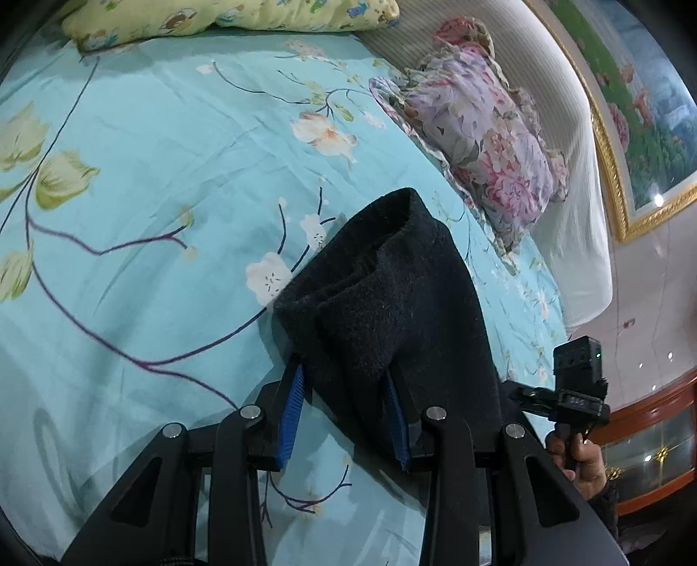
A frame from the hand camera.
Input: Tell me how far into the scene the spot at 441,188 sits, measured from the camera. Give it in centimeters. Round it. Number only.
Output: 35
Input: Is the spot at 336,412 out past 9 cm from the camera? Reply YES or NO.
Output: YES.
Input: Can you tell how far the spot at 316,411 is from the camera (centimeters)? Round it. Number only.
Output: 12
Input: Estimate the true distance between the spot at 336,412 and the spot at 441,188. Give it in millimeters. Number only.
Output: 338
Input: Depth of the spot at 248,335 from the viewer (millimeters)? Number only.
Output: 107
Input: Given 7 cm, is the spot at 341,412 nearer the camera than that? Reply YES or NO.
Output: NO.
